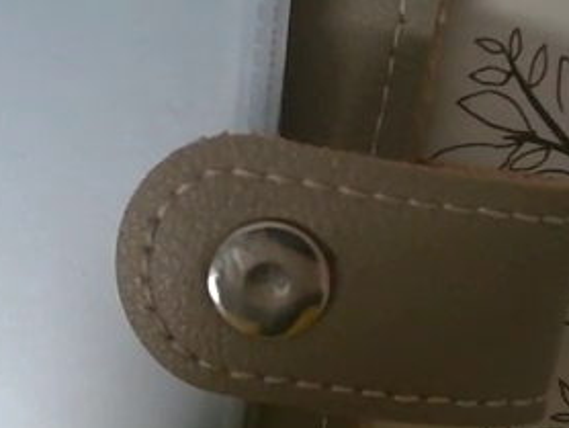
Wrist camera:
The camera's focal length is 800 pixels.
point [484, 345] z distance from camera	68 millimeters.
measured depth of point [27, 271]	89 millimeters.
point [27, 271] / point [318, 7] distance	43 millimeters.
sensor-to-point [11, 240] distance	89 millimeters.
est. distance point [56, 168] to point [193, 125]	17 millimeters.
